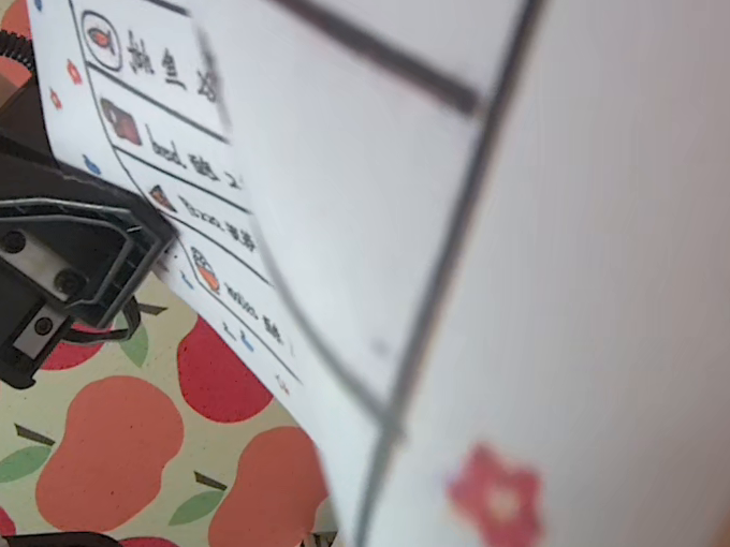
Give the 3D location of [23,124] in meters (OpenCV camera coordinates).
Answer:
(-0.107, -0.046, 0.237)

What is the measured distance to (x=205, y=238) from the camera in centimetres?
19.3

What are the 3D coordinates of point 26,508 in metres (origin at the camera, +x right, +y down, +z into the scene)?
(-0.376, 0.239, 0.902)

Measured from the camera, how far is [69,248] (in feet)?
0.73

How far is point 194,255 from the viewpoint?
0.20 m

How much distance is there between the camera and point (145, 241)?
20.9 centimetres

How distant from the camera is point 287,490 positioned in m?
0.98

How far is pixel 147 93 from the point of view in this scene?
18.3 centimetres

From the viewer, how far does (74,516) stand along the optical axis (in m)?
0.92

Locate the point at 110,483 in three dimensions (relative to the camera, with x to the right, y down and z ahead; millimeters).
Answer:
(-290, 220, 917)

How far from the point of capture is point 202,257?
0.658 feet

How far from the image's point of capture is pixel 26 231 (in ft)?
0.73
